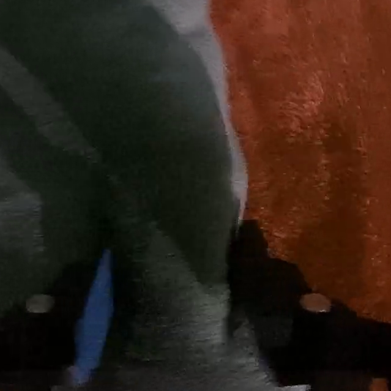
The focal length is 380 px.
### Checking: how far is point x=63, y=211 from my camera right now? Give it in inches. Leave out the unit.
4.5

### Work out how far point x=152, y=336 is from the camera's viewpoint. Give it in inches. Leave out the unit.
4.2

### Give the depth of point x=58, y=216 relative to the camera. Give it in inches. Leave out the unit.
4.5

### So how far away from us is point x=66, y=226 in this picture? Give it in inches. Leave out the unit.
4.5

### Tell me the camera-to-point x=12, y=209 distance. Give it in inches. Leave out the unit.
4.7

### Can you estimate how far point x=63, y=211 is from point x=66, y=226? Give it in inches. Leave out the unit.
0.2

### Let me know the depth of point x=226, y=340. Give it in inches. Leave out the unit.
4.2

